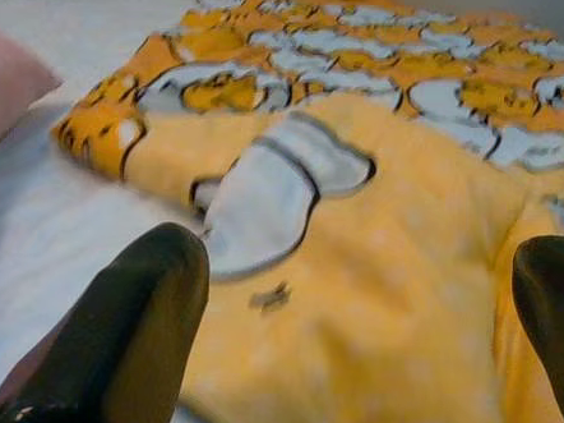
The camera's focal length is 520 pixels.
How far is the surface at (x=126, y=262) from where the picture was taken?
8.4 centimetres
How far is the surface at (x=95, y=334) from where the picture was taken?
6.6 centimetres
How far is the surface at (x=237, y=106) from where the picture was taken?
58.3 centimetres
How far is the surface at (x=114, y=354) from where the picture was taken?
6.4 centimetres
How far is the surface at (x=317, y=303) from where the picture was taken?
27.0 centimetres
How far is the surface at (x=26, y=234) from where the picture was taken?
38.1 centimetres
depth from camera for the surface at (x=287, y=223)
32.2 centimetres
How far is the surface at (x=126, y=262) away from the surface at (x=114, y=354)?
2.3 centimetres
